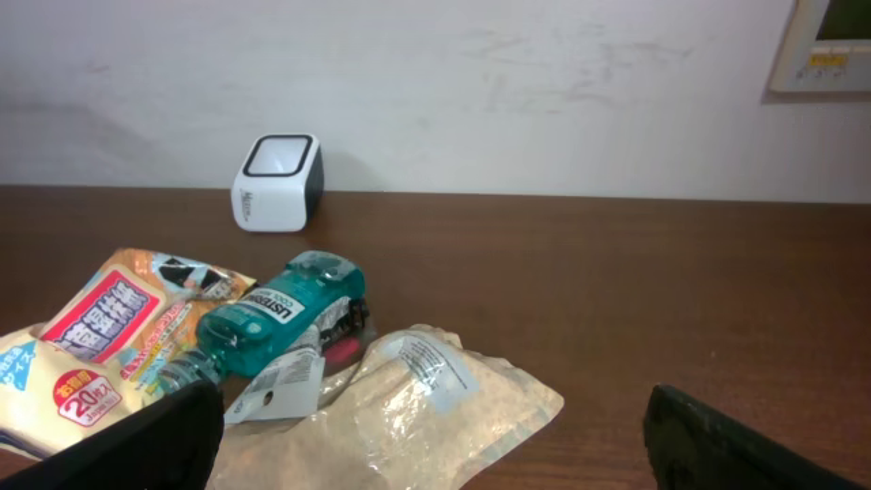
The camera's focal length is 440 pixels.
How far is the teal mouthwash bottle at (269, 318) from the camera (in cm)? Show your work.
Actual size ≈ 17.2 cm
Edge pixels: (162, 387), (355, 265)
Size in pixels = √((355 - 162)² + (387 - 265)²) = 228 px
Distance from the camera = focal length · actual size / size in pixels = 440 · 17.2 / 228 = 33.2 cm
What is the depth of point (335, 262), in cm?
40.7
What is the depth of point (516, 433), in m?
0.260
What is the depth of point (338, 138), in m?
0.610
